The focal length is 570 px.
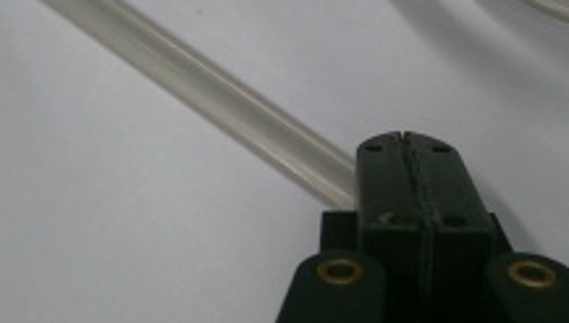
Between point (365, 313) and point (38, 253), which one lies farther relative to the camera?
point (38, 253)

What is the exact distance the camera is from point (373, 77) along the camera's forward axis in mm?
131

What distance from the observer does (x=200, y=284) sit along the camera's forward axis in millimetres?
120

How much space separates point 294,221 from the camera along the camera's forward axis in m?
0.122

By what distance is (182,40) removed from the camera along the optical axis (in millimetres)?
140

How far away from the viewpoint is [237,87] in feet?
0.439

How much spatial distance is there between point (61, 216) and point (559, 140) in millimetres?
110

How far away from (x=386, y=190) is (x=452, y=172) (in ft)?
0.037

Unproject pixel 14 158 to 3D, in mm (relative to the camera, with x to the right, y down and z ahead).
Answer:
(-61, -1, 136)

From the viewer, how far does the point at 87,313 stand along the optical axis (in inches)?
4.75

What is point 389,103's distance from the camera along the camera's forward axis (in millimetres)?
129

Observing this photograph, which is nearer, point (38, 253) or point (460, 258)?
point (460, 258)

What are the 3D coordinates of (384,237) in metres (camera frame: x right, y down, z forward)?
(0.013, 0.010, 0.073)

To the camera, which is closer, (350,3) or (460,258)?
(460,258)

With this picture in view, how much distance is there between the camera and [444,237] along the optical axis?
7.0 centimetres

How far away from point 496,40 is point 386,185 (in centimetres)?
6.6

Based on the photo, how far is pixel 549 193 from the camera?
117 millimetres

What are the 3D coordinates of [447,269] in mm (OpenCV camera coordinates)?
(21, 14, 71)

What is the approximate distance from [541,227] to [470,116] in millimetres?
28

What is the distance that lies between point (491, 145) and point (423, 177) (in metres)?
0.046

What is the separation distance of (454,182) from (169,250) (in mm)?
66
